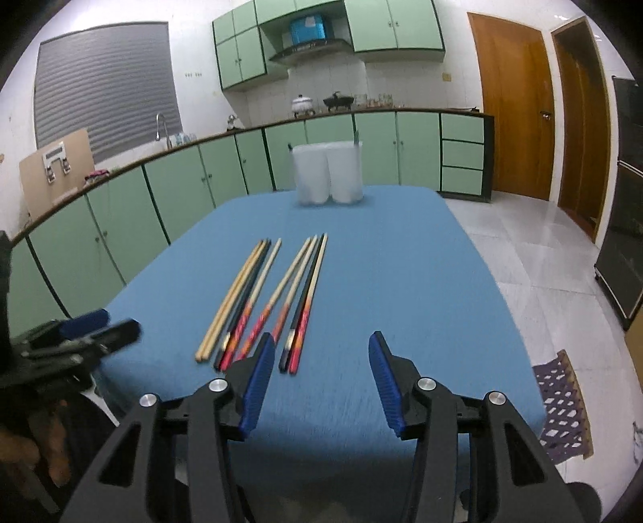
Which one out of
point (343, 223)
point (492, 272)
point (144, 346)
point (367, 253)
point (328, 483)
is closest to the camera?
point (328, 483)

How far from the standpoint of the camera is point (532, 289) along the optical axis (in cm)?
85.1

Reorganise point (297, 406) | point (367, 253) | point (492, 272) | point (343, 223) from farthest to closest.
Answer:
point (492, 272) > point (343, 223) > point (367, 253) > point (297, 406)

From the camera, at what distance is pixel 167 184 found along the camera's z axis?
134.1 centimetres

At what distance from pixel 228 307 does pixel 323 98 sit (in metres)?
2.763

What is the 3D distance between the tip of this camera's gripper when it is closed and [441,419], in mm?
80

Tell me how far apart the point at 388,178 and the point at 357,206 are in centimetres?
177.6

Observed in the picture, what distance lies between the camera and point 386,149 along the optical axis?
6.107 ft

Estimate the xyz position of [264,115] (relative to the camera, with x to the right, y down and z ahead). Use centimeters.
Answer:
(-70.4, -196.0, 254.5)

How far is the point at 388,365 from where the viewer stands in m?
0.089

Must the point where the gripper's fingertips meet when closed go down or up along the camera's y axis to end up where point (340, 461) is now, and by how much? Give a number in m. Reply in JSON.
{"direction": "down", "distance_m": 0.083}

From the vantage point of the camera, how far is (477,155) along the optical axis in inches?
61.19

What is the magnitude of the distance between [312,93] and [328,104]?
45.8cm

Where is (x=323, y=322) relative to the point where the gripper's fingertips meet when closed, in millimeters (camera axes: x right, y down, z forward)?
(1, 10, 102)

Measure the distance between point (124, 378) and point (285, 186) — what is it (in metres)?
2.493

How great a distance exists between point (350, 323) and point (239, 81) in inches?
113.78

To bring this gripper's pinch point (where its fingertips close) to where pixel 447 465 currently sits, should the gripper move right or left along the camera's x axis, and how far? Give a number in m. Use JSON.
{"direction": "right", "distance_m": 0.030}

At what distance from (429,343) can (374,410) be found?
3.03 inches

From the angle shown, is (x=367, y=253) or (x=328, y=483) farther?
(x=367, y=253)

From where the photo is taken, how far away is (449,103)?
1759 millimetres

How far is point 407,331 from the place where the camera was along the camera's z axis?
0.680 feet

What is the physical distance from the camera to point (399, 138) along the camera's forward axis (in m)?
1.761

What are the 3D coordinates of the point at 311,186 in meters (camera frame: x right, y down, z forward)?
(-0.021, -0.185, 0.500)

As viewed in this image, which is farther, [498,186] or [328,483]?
[498,186]

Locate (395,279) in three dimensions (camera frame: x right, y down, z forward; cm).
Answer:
(8.3, 0.6, 27.0)

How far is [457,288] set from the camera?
0.793ft

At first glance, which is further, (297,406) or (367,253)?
(367,253)
